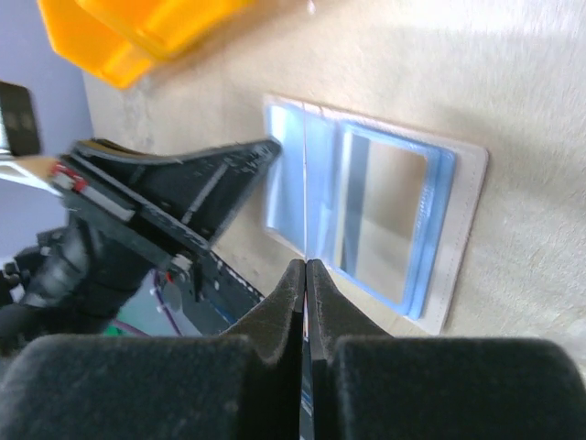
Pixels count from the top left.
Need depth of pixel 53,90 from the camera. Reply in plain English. 24.0 inches from the camera.
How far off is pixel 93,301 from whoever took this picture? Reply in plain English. 10.0 inches.
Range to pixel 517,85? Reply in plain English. Estimated at 6.0 inches.
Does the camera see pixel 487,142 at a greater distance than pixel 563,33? Yes.
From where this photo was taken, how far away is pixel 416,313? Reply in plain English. About 8.8 inches from the camera.
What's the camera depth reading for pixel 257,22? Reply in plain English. 10.3 inches from the camera.
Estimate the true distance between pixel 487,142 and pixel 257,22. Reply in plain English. My estimate is 6.8 inches.
